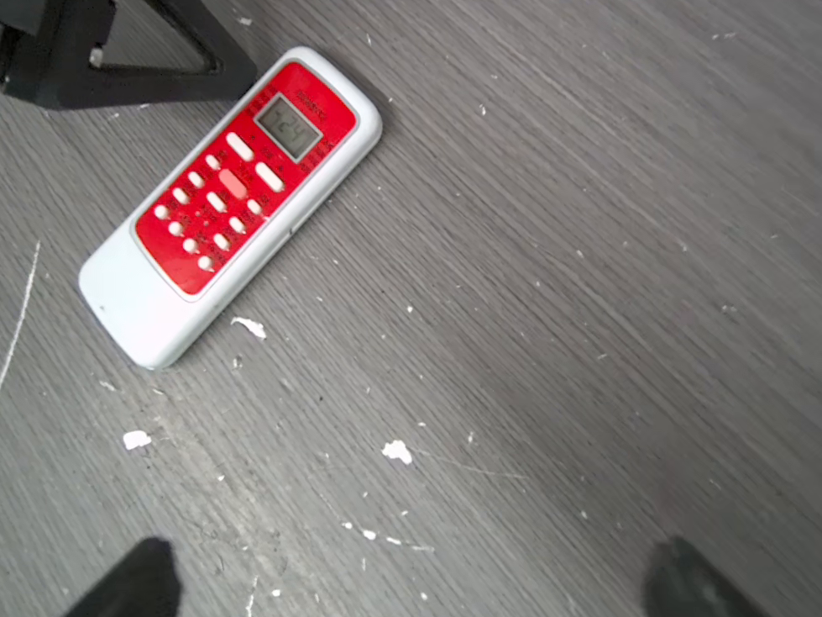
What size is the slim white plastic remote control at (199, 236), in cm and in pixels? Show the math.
Actual size: about 13.3 cm
Edges: (110, 332), (347, 80)
Size in the image = sqrt((347 - 110)^2 + (332 - 80)^2) = 346 px
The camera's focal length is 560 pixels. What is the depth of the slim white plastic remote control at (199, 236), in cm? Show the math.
Distance from the camera = focal length * actual size / size in the image = 560 * 13.3 / 346 = 21.5 cm
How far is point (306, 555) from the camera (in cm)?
20.4
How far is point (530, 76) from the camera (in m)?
0.236
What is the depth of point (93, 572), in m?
0.214
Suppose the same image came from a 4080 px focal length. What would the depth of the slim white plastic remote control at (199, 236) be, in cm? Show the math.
Distance from the camera = focal length * actual size / size in the image = 4080 * 13.3 / 346 = 156.8 cm
